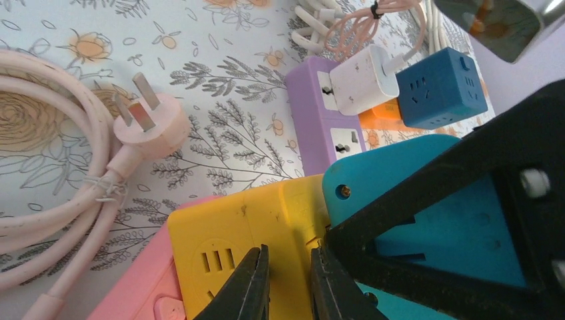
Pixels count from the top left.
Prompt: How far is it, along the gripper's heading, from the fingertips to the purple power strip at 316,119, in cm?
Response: Still 14.8 cm.

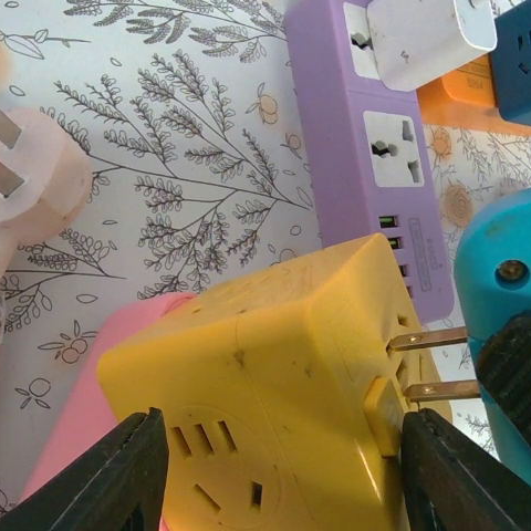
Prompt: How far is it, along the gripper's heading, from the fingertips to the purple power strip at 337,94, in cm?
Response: Still 14.4 cm.

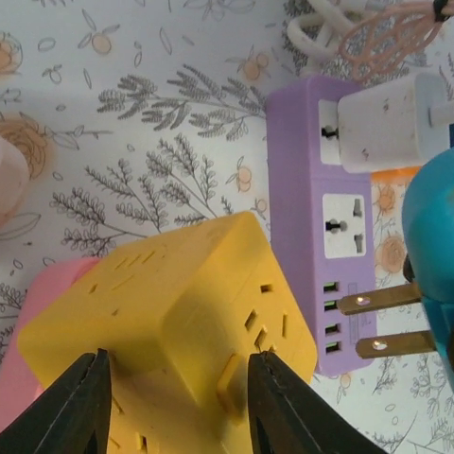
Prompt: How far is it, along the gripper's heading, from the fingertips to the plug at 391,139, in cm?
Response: Still 12.3 cm.

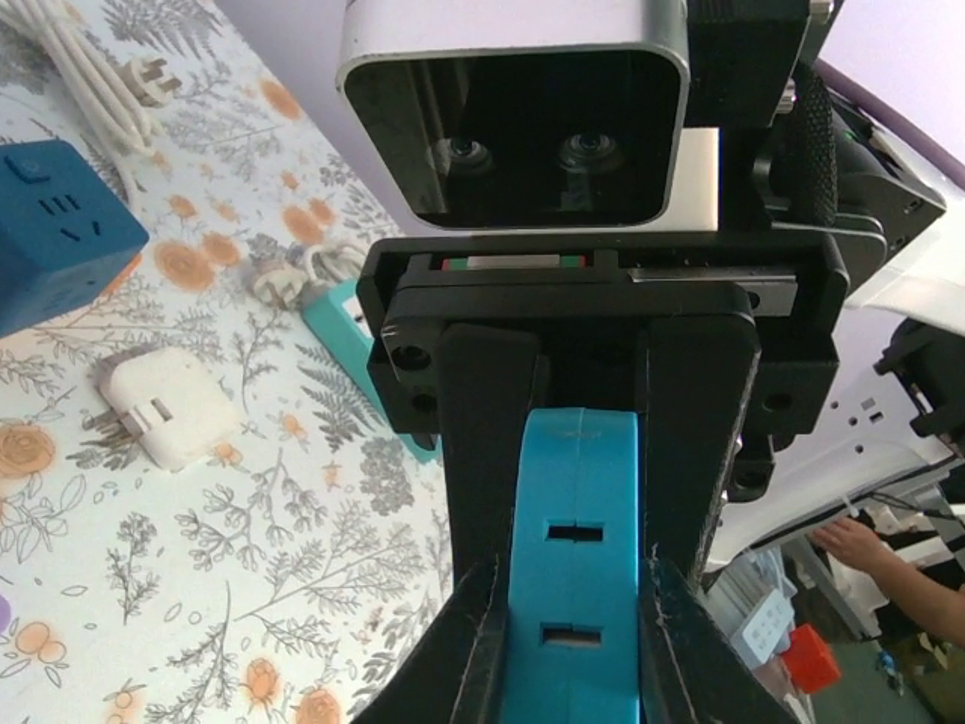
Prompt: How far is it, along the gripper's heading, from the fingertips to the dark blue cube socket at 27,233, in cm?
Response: Still 18.8 cm.

